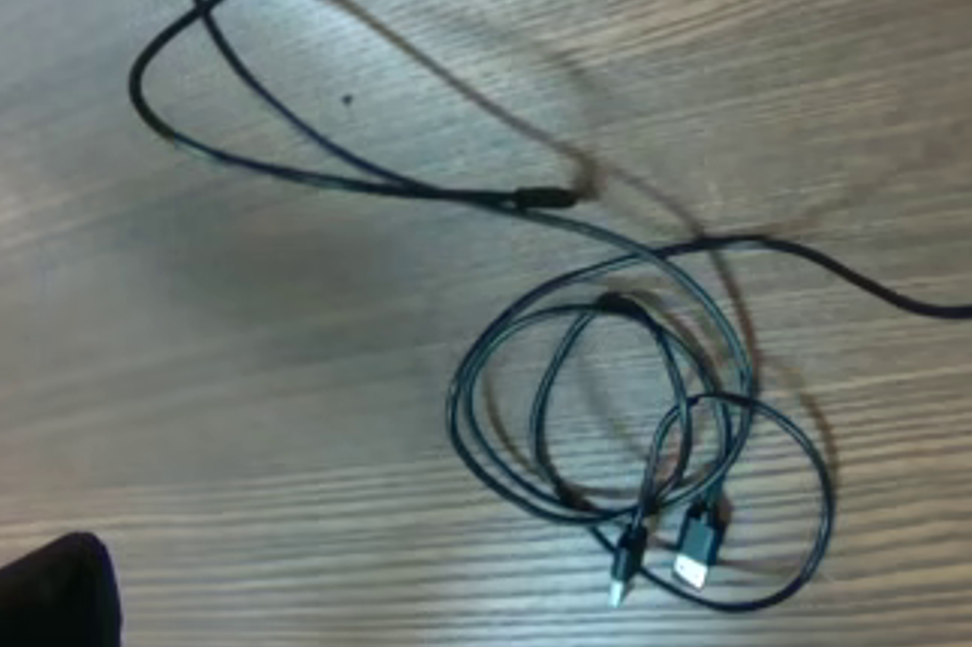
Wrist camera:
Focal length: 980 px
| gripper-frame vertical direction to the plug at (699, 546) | down |
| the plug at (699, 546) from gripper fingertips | 26 centimetres |
